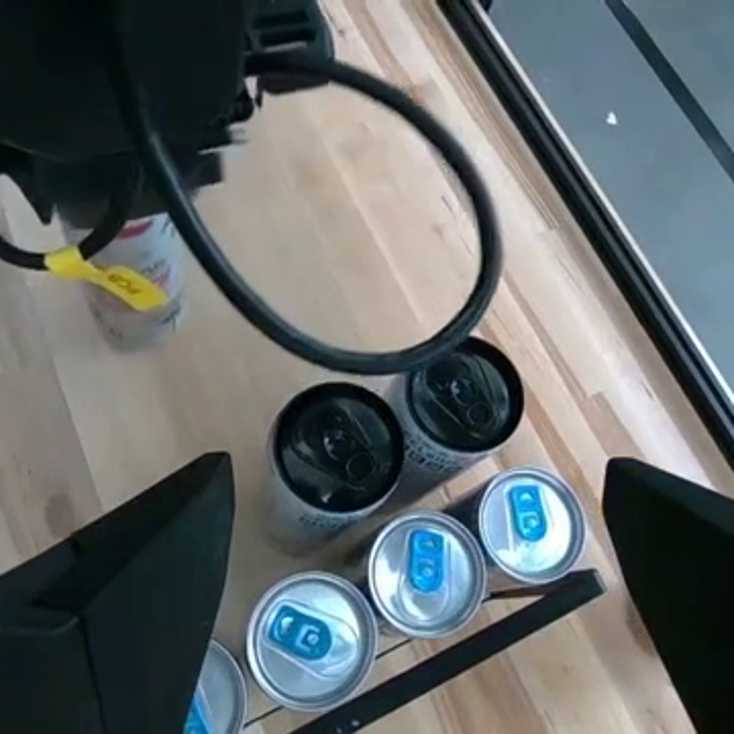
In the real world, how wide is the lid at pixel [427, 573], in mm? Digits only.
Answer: 51
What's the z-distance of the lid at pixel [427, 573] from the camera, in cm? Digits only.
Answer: 27.7
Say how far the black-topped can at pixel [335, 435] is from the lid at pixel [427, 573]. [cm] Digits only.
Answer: 7.1
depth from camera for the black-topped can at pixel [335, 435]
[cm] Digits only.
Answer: 27.0
